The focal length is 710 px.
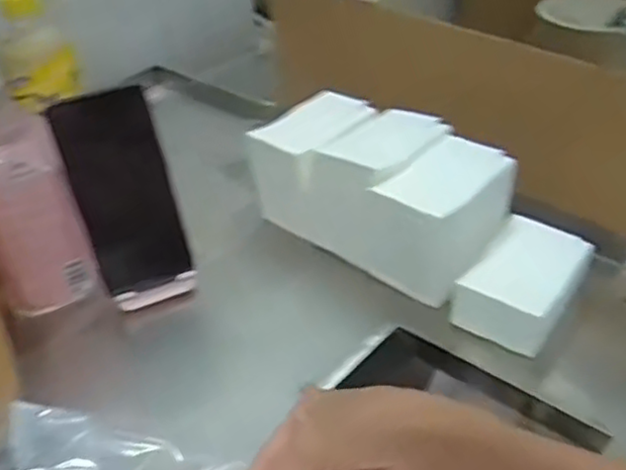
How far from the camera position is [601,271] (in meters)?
0.59

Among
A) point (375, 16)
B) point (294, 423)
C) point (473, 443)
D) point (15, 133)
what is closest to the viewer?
point (473, 443)

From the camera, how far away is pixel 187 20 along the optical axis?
913 millimetres

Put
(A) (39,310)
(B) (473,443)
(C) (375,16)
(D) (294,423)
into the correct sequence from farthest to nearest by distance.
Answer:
(C) (375,16)
(A) (39,310)
(D) (294,423)
(B) (473,443)

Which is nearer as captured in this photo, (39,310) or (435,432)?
(435,432)

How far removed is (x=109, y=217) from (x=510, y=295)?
419 millimetres

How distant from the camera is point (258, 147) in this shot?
24.34 inches

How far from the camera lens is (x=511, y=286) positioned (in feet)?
2.00

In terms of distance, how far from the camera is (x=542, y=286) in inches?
23.22

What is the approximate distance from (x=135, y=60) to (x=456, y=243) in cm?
56.2

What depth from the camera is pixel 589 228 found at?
0.60 metres

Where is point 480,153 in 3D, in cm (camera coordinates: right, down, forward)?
(13.3, -6.5, 56.0)

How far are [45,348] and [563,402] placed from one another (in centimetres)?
41.6

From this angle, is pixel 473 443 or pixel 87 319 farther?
pixel 87 319

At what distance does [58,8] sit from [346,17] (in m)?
0.33

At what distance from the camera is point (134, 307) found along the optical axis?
59.5 centimetres

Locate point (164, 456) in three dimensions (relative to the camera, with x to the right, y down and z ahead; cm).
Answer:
(-9.4, 14.1, 44.8)

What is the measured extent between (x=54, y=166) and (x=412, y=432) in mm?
330

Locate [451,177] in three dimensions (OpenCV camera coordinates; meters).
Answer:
(0.113, -0.047, 0.574)

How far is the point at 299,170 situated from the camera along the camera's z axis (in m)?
0.59

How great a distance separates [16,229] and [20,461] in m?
0.18

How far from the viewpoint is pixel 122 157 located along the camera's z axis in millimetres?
740

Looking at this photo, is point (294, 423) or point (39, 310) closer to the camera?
point (294, 423)
